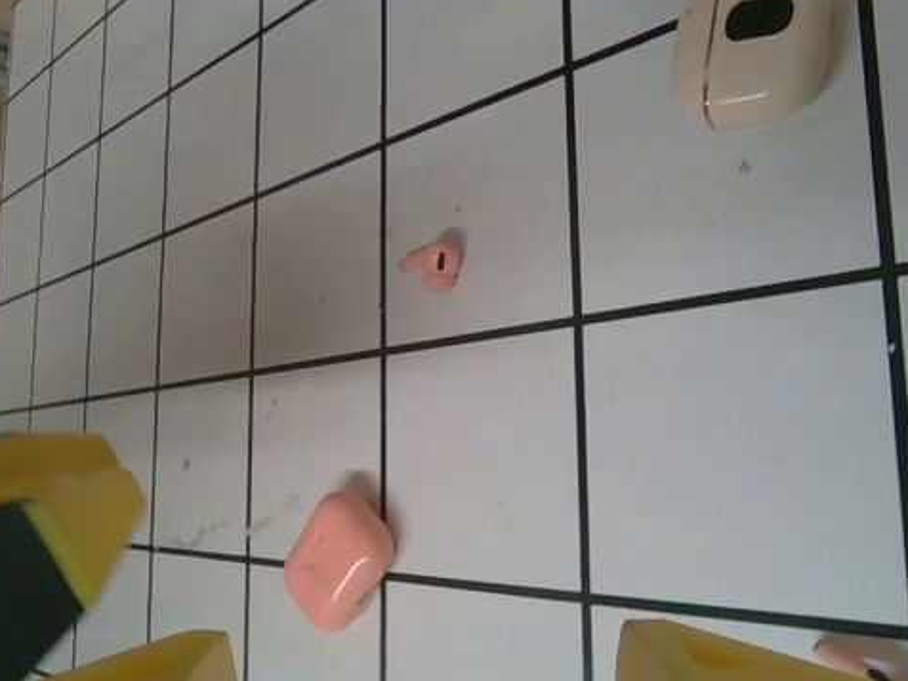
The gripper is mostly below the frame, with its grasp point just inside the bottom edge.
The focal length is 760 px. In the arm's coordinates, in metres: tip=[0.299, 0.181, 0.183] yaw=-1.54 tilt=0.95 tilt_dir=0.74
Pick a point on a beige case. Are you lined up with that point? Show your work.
Beige case: at (752, 50)
Spot straight below the gripper: (819, 586)
Offset right in the picture ≈ 0.008 m, ignoring height (the point only appears left of the landing spot because of the viewpoint)
Offset up in the picture ≈ 0.156 m
Picture right, in the arm's axes = (cos(yaw), sin(yaw)) = (cos(-1.54), sin(-1.54)) = (0.031, -1.000)
Picture up, in the arm's axes = (-sin(yaw), cos(yaw)) = (1.000, 0.031)
Move = offset right × picture right + offset up × picture up = 0.008 × (0.031, -1.000) + 0.156 × (1.000, 0.031) = (0.156, -0.003) m
Target = tip + move = (0.299, 0.181) + (0.156, -0.003) = (0.455, 0.178) m
Distance to move = √(0.156² + (-0.003)²) = 0.156 m
Lined up (within 0.02 m)? 0.156 ≥ 0.02, so no
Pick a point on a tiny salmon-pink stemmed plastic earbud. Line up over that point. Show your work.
Tiny salmon-pink stemmed plastic earbud: at (437, 260)
Spot straight below the gripper: (819, 586)
Offset right in the picture ≈ -0.125 m
Offset up in the picture ≈ 0.129 m
Picture right, in the arm's axes = (cos(yaw), sin(yaw)) = (cos(-1.54), sin(-1.54)) = (0.031, -1.000)
Picture up, in the arm's axes = (-sin(yaw), cos(yaw)) = (1.000, 0.031)
Move = offset right × picture right + offset up × picture up = -0.125 × (0.031, -1.000) + 0.129 × (1.000, 0.031) = (0.125, 0.129) m
Target = tip + move = (0.299, 0.181) + (0.125, 0.129) = (0.424, 0.310) m
Distance to move = √(0.125² + 0.129²) = 0.180 m
Lined up before the move (within 0.02 m)? 0.180 ≥ 0.02, so no
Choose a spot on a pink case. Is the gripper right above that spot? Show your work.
Pink case: at (340, 559)
Spot straight below the gripper: (819, 586)
Offset right in the picture ≈ -0.181 m
Offset up in the picture ≈ 0.008 m
Picture right, in the arm's axes = (cos(yaw), sin(yaw)) = (cos(-1.54), sin(-1.54)) = (0.031, -1.000)
Picture up, in the arm's axes = (-sin(yaw), cos(yaw)) = (1.000, 0.031)
Move = offset right × picture right + offset up × picture up = -0.181 × (0.031, -1.000) + 0.008 × (1.000, 0.031) = (0.002, 0.181) m
Target = tip + move = (0.299, 0.181) + (0.002, 0.181) = (0.301, 0.362) m
Distance to move = √(0.002² + 0.181²) = 0.181 m
Lined up (within 0.02 m)? 0.181 ≥ 0.02, so no
